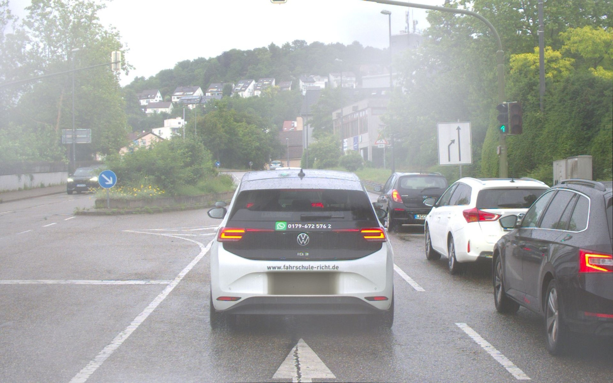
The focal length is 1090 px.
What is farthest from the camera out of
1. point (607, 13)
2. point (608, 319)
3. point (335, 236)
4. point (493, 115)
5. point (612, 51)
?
point (607, 13)

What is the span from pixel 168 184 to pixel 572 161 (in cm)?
1562

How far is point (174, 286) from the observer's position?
1440 centimetres

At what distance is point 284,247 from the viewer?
9775 millimetres

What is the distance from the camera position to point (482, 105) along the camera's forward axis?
4457 centimetres

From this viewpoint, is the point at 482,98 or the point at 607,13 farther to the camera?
the point at 607,13

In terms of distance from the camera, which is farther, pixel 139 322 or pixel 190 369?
pixel 139 322

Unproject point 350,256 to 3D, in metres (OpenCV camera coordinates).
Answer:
(0.41, 0.61, 9.78)

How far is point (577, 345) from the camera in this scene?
824cm

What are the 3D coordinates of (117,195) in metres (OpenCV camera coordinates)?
(-6.13, 0.26, 35.82)

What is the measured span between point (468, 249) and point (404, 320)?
4827 millimetres

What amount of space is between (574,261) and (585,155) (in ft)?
69.0

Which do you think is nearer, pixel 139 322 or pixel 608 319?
pixel 608 319

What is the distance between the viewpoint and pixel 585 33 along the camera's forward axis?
50573mm

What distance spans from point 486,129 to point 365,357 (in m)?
33.7

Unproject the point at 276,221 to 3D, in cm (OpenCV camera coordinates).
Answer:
(-26, 31, 989)

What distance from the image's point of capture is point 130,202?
35799 millimetres

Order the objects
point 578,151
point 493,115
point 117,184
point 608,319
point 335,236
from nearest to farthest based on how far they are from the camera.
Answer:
point 608,319
point 335,236
point 578,151
point 117,184
point 493,115

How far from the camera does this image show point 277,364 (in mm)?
8866

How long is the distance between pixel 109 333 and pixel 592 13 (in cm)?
4894

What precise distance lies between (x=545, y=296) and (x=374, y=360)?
1.77 m

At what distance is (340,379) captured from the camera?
816 cm

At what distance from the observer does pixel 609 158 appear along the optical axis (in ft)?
90.3
